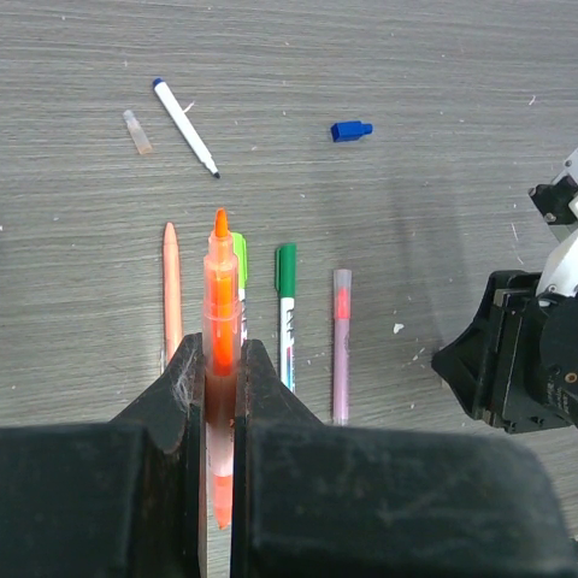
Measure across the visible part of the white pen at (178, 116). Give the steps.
Actual size ≈ 8.6 cm
Edges: (155, 79), (217, 177)
Size in the image = sqrt((217 - 155)^2 + (177 - 79)^2) = 116 px
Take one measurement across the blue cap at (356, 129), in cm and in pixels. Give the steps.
Actual size ≈ 3.5 cm
Edges: (331, 133), (372, 128)
Size in the image = sqrt((372 - 331)^2 + (133 - 128)^2) = 41 px
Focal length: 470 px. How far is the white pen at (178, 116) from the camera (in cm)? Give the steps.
Depth = focal length * actual size / size in the image = 470 * 8.6 / 116 = 34.8 cm
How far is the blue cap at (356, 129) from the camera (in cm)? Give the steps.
Depth = focal length * actual size / size in the image = 470 * 3.5 / 41 = 40.1 cm
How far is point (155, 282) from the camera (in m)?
0.339
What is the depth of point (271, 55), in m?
0.387
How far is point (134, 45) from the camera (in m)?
0.360
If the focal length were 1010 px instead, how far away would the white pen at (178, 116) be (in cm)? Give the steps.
Depth = focal length * actual size / size in the image = 1010 * 8.6 / 116 = 74.9 cm
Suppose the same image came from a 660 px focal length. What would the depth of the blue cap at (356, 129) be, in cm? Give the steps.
Depth = focal length * actual size / size in the image = 660 * 3.5 / 41 = 56.3 cm
